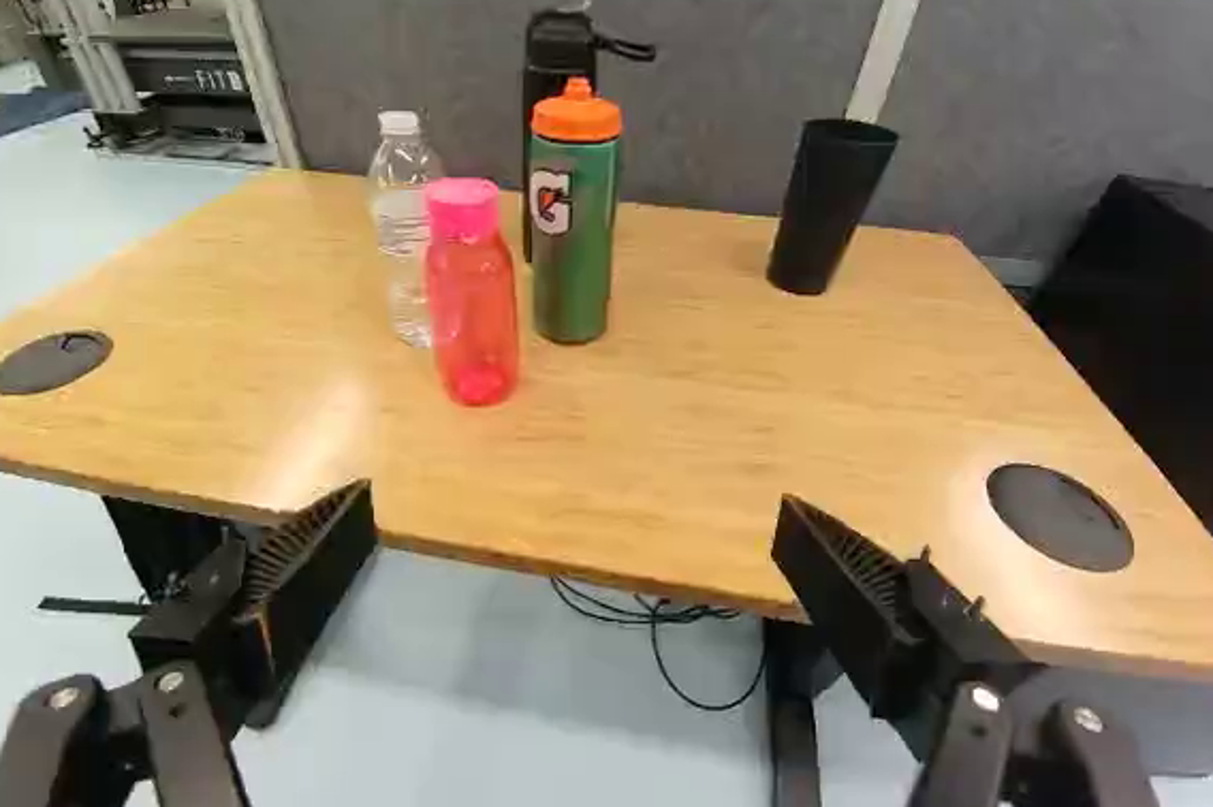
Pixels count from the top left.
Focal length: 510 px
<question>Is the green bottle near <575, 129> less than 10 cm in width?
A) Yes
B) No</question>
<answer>A)</answer>
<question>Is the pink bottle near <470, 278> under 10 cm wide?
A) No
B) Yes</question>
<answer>B)</answer>
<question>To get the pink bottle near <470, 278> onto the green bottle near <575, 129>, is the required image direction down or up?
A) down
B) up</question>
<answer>B)</answer>
